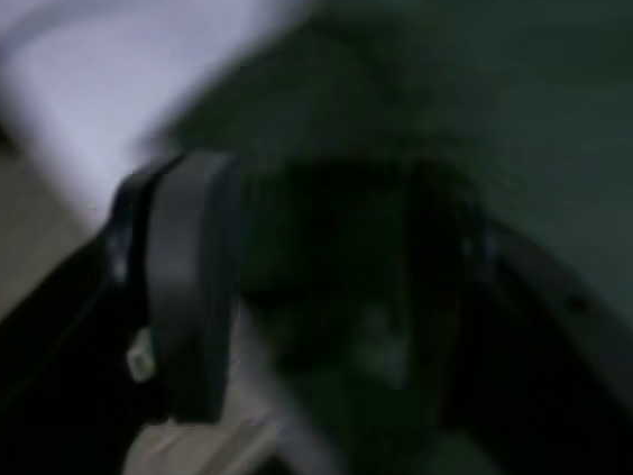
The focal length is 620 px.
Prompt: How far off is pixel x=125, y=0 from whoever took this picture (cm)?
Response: approx. 23.0 cm

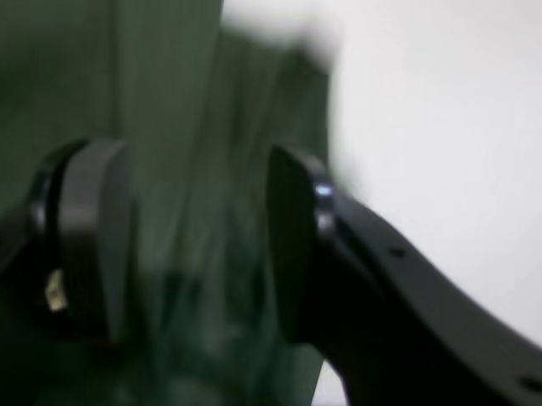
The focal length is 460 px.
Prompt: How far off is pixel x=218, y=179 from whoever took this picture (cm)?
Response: approx. 18.0 cm

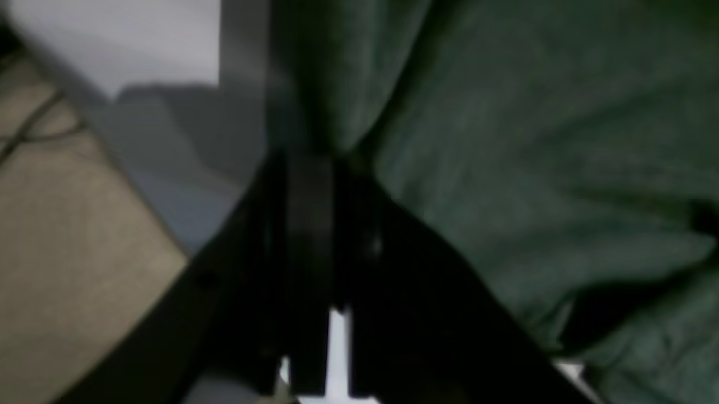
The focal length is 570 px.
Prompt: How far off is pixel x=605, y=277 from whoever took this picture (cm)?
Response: approx. 17.5 cm

